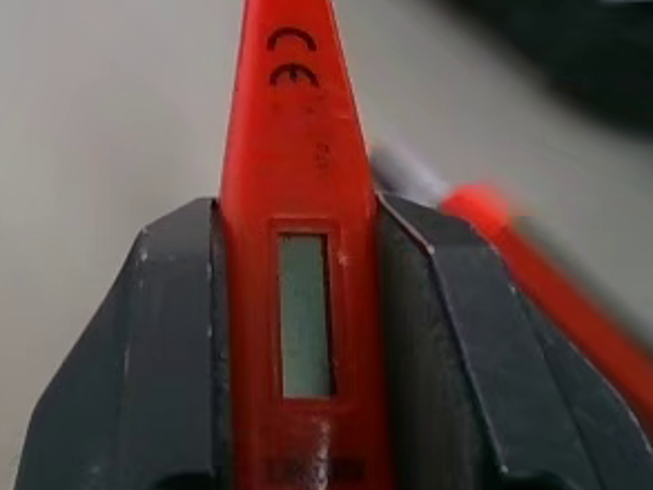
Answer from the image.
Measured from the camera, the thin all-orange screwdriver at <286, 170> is 9.0 cm away.
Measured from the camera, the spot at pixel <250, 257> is 8.6 cm away.
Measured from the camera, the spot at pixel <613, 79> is 18.7 cm away.
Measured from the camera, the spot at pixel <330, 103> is 9.4 cm away.
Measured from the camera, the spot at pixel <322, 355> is 8.3 cm away.
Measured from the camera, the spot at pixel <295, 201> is 8.9 cm away.
